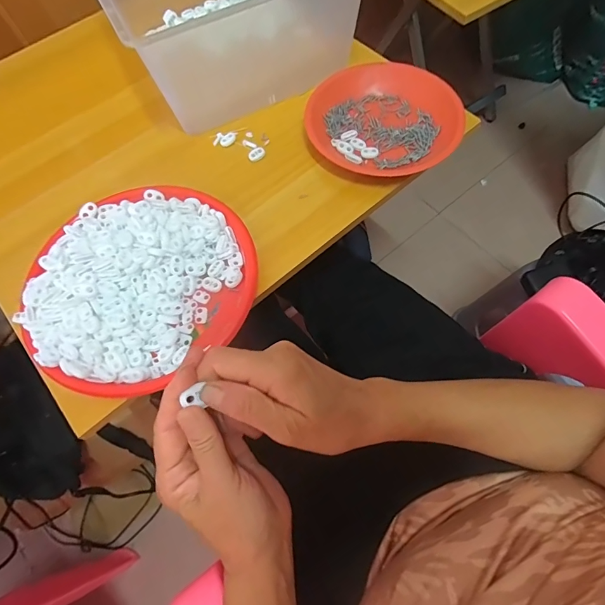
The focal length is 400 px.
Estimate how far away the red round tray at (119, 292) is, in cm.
42.9
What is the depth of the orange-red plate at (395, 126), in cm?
51.9
